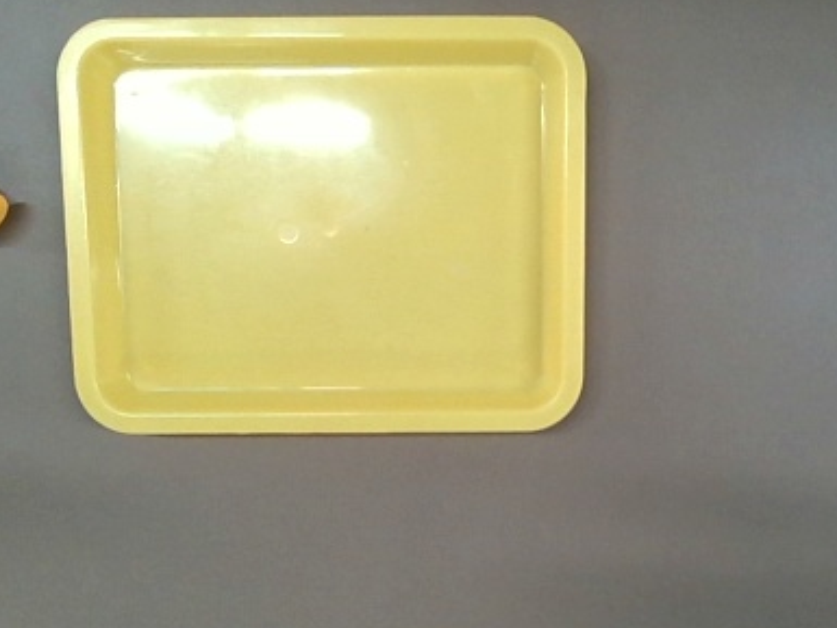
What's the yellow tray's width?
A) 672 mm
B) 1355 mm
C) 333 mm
C
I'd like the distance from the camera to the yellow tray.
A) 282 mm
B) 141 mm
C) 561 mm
C
